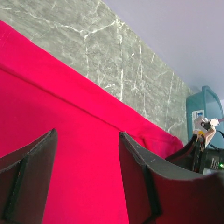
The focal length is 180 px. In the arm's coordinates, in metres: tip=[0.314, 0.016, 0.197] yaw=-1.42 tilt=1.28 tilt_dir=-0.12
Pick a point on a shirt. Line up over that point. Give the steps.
Shirt: pixel (40, 121)
Spot straight below the gripper: (11, 149)
Offset right in the image ≈ 0.040 m
Offset up in the image ≈ 0.053 m
Image right, in the arm's axes = (cos(yaw), sin(yaw)) = (cos(-1.42), sin(-1.42)) = (0.150, -0.989)
Image up, in the arm's axes = (-sin(yaw), cos(yaw)) = (0.989, 0.150)
Move = offset right × image right + offset up × image up = 0.040 × (0.150, -0.989) + 0.053 × (0.989, 0.150) = (0.058, -0.032) m
New position = tip + move = (0.314, 0.016) + (0.058, -0.032) = (0.372, -0.016) m
Length of the move = √(0.058² + (-0.032)²) = 0.066 m
Lined up already (within 0.02 m)? 0.066 ≥ 0.02, so no
